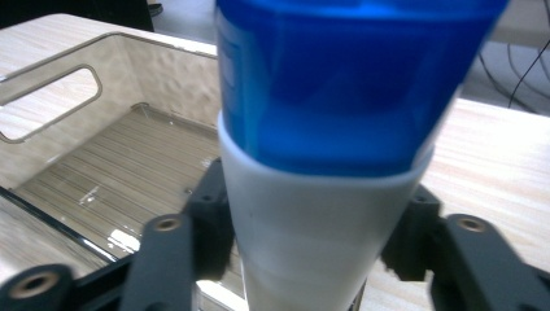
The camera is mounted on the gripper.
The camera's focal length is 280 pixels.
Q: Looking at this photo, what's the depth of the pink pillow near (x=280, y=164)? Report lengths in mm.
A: This photo doesn't show any pink pillow.
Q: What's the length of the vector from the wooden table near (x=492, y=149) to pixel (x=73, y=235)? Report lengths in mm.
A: 319 mm or so.
